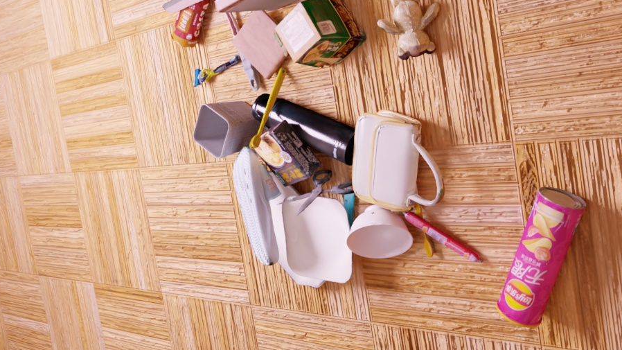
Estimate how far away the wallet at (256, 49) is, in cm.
126.9
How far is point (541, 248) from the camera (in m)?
0.929
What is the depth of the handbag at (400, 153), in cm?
109.2
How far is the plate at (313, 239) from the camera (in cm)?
121.7
